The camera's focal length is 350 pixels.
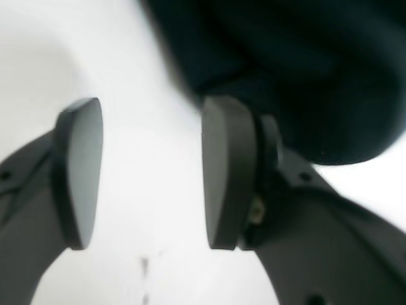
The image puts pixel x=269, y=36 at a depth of 17.9 cm.
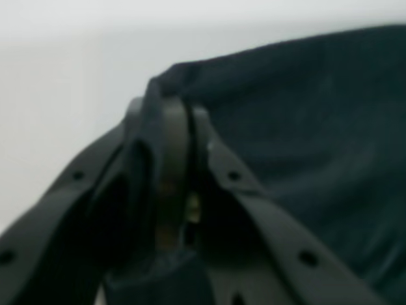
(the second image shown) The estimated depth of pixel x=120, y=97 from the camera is 18.1 cm.
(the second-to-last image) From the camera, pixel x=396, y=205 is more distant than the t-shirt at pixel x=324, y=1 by 6.7 cm.
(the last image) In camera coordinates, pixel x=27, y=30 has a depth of 16.9 cm.
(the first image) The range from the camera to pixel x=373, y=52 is 18.3 cm.
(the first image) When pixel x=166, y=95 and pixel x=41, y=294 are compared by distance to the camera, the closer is pixel x=41, y=294.
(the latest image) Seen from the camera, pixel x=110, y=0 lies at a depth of 17.5 cm.
